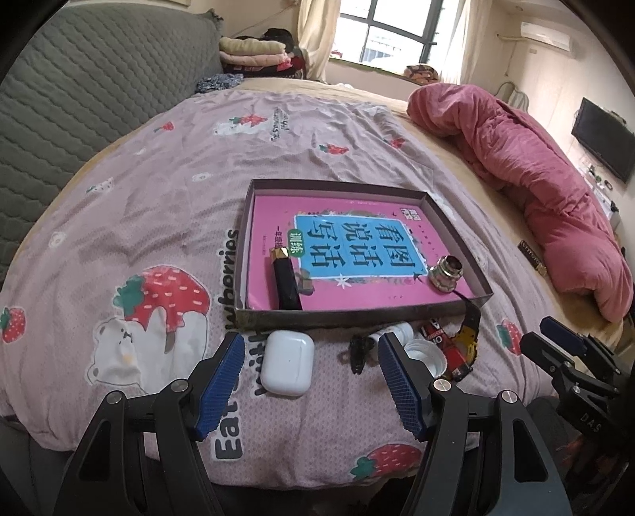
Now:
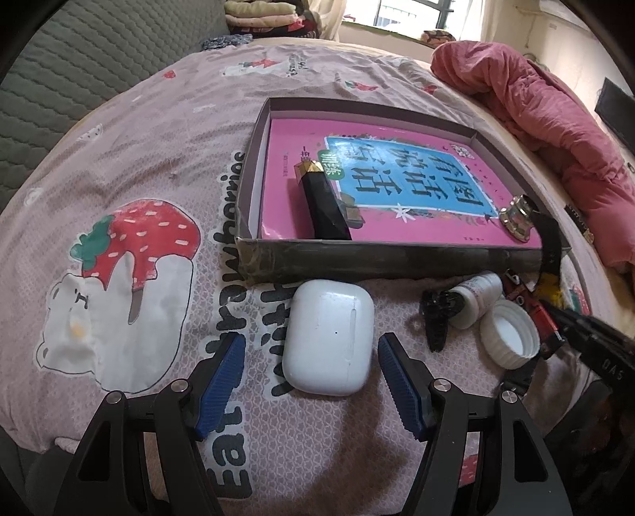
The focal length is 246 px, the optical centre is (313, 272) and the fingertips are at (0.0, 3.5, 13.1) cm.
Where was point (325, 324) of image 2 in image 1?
[284, 355]
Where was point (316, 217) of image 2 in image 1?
[280, 294]
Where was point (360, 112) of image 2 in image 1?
[326, 188]
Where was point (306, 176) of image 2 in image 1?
[276, 262]
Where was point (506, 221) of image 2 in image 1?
[432, 278]
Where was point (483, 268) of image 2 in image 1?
[401, 318]
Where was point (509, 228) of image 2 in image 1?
[434, 283]
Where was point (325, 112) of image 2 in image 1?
[297, 190]
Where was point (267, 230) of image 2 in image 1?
[251, 298]
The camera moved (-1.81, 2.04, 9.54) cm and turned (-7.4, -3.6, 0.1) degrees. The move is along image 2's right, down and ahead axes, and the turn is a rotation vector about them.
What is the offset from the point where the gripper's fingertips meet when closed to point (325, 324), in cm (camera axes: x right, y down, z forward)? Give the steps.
In image 1: (284, 355)
Lens distortion: too large to triangulate
Estimated depth ~ 11.6 cm
Right of the camera = (x - centre x) * depth / focal length = (325 - 313) * 11.6 / 246 = 0.6 cm
Down from the camera = (y - centre y) * depth / focal length = (324 - 272) * 11.6 / 246 = 2.5 cm
Offset = (right, down, depth) - fingertips = (0.6, 2.5, 11.6) - (0.0, 3.5, 13.1) = (0.6, -1.0, -1.5) cm
Between the fingers? maybe
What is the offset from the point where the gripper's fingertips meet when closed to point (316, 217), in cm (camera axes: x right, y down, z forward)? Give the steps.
In image 1: (280, 294)
Lens distortion: small
With the camera's turn undone = (280, 294) rotated by (7.4, 3.6, -0.1) degrees = (296, 262)
Shift in y = 262 - 217 = 45 px
Pixels from centre = 262 - 272 = -10 px
Depth = (focal length * move down - pixels from centre * move ahead) / shift = (246 * 2.04 - (-10) * 9.54) / 45 = (501.84 - (-95.4)) / 45 = 597.24 / 45 = 13.3 cm
Right of the camera = (x - centre x) * depth / focal length = (316 - 313) * 13.3 / 246 = 0.2 cm
Down from the camera = (y - centre y) * depth / focal length = (217 - 272) * 13.3 / 246 = -3.0 cm
Offset = (right, down, depth) - fingertips = (0.2, -3.0, 13.3) - (0.0, 3.5, 13.1) = (0.2, -6.5, 0.2) cm
Between the fingers? no
